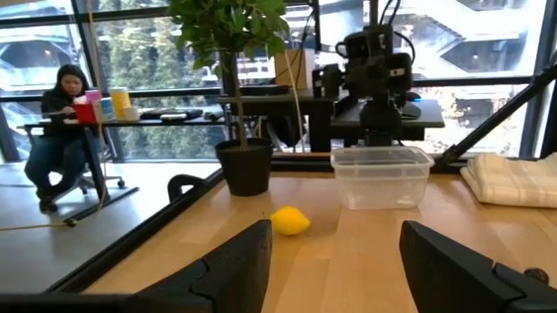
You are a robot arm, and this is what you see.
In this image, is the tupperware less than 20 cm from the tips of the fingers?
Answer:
no
